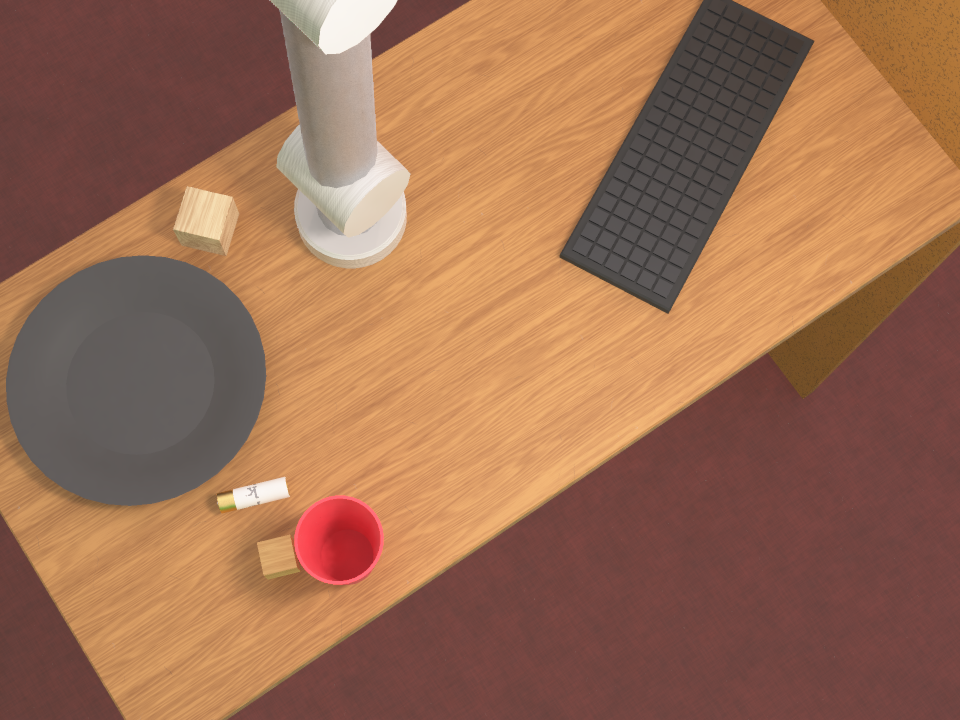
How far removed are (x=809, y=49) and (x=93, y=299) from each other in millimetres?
819

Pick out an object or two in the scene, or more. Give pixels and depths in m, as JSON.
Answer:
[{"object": "plate", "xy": [136, 380], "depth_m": 1.473}, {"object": "keyboard", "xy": [687, 152], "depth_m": 1.539}]

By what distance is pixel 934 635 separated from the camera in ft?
7.468

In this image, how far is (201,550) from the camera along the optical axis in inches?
56.38

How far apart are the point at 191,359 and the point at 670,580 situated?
107.1 cm

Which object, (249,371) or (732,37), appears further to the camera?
(732,37)

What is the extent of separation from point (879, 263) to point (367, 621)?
25.87 inches

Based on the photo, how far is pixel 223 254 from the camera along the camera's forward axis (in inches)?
59.49

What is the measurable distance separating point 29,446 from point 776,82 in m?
0.877

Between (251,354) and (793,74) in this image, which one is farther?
(793,74)

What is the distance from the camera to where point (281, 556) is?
1399mm

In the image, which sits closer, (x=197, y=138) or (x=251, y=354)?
(x=251, y=354)

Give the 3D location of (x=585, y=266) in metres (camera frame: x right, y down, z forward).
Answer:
(0.111, -0.098, 1.506)

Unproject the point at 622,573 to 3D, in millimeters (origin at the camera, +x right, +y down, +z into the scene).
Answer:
(228, 342, 2293)

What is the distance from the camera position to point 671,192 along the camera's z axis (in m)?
1.526

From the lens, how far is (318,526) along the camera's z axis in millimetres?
1382

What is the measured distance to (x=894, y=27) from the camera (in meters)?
1.511

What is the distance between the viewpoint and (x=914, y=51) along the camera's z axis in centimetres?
150.4
